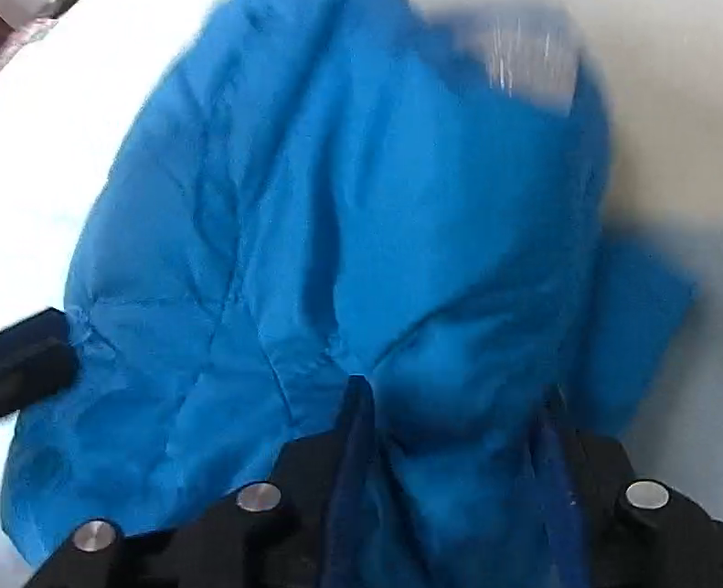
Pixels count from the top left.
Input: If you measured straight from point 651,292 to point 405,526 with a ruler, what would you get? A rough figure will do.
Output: 12cm.
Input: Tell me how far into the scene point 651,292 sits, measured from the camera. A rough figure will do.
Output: 18cm.
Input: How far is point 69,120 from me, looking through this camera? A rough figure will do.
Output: 52cm.
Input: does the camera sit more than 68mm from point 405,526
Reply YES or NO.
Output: YES.
